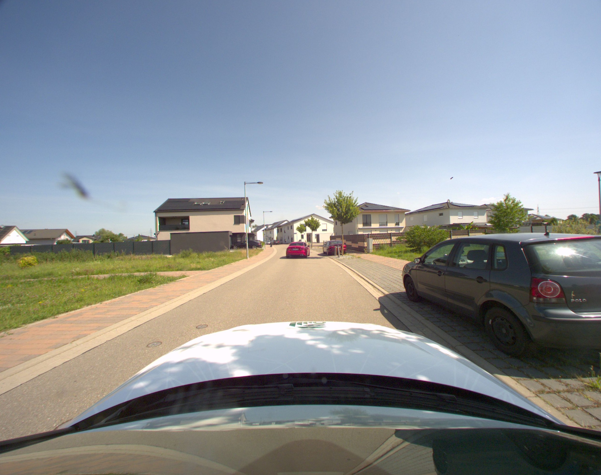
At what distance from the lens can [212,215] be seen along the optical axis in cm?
3577

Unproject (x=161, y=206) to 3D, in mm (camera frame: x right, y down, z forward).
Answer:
(-23223, -4797, 36321)

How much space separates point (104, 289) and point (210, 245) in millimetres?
27428

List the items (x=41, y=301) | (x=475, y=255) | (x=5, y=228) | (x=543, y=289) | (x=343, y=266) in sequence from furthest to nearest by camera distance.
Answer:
(x=5, y=228), (x=343, y=266), (x=41, y=301), (x=475, y=255), (x=543, y=289)

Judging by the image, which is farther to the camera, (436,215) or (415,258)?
(436,215)

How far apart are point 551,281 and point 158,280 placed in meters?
9.90

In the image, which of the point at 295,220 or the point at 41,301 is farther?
the point at 295,220

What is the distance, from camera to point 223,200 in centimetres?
3985

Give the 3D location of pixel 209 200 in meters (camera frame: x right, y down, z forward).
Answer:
(-16.75, -6.26, 39.61)

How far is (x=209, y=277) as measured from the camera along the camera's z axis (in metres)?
9.21

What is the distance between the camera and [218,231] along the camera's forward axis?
118ft

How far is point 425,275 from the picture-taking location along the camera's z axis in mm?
4516

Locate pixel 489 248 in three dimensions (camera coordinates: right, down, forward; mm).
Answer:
(2548, 170, 3106)

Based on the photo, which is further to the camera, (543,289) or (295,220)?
(295,220)

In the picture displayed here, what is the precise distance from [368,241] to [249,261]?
36.5 feet

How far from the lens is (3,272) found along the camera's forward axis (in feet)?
40.1

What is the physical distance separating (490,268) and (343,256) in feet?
50.9

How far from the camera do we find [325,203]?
1956cm

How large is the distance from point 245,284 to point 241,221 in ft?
97.8

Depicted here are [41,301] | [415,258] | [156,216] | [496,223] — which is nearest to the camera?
[415,258]

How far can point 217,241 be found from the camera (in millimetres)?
33395

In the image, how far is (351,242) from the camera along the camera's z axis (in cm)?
2655

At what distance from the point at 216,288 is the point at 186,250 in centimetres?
2795
